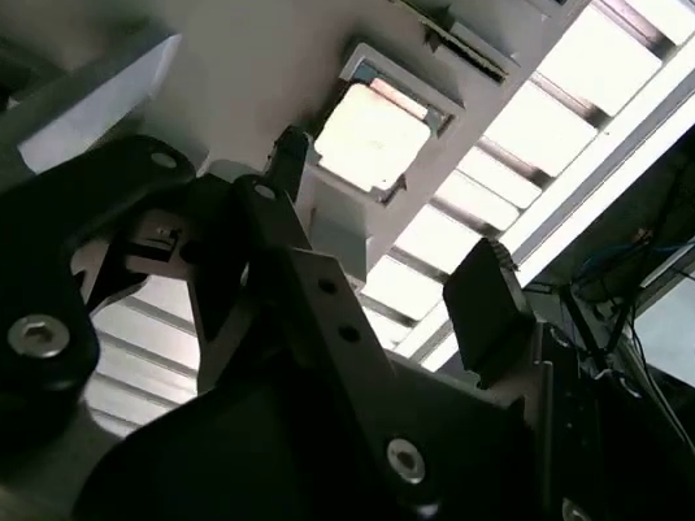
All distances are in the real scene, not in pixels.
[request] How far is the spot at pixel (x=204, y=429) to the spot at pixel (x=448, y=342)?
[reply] ~28.6 cm
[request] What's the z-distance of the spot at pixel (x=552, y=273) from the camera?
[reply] ~136.6 cm
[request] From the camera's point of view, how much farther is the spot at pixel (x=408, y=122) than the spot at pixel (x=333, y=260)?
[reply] ~13.2 cm
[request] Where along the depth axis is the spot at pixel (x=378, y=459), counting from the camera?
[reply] ~6.2 cm
